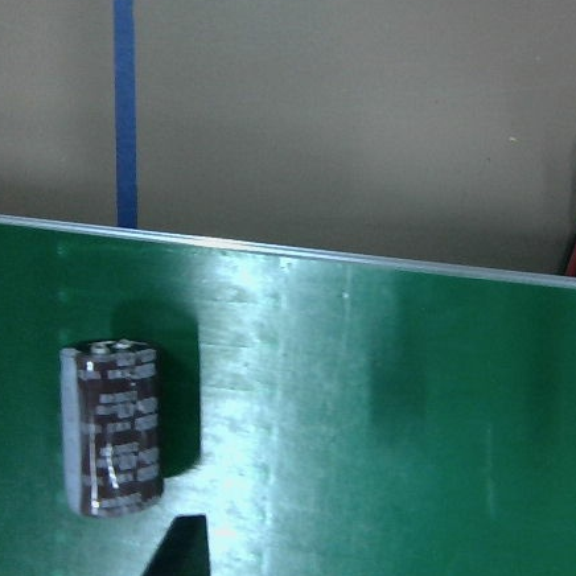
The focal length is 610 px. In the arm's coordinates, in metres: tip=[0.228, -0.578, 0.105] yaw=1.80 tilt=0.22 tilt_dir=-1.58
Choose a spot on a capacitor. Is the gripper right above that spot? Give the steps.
Capacitor: at (108, 377)
Where the gripper would land: (407, 478)
Offset right in the image ≈ -0.092 m
Offset up in the image ≈ 0.034 m
Image right, in the arm's axes = (cos(yaw), sin(yaw)) = (cos(1.80), sin(1.80)) = (-0.227, 0.974)
Image up, in the arm's axes = (-sin(yaw), cos(yaw)) = (-0.974, -0.227)
Move = offset right * image right + offset up * image up = -0.092 * (-0.227, 0.974) + 0.034 * (-0.974, -0.227) = (-0.012, -0.097) m
Target = tip + move = (0.228, -0.578) + (-0.012, -0.097) = (0.216, -0.675) m
Distance to move = sqrt((-0.012)^2 + (-0.097)^2) = 0.098 m
Lined up (within 0.02 m)? 0.098 >= 0.02, so no
